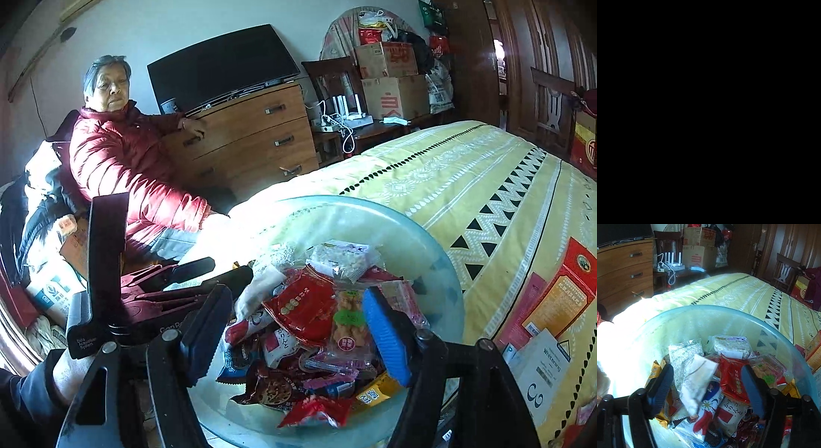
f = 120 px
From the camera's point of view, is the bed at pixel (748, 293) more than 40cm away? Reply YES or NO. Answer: YES
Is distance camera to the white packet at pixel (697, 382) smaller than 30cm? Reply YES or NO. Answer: YES
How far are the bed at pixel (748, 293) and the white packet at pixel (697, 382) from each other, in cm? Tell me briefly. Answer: approx 70.5cm
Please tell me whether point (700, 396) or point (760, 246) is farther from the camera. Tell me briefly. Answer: I think point (760, 246).
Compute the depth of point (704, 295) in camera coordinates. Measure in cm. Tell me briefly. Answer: Point (704, 295) sits about 58.4cm away.
